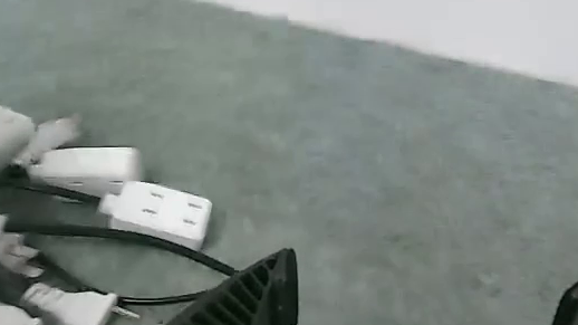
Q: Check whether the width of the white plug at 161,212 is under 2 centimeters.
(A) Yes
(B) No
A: B
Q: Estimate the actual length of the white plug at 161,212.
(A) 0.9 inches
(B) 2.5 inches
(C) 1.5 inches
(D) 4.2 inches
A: B
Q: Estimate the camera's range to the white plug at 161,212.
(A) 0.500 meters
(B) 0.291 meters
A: B
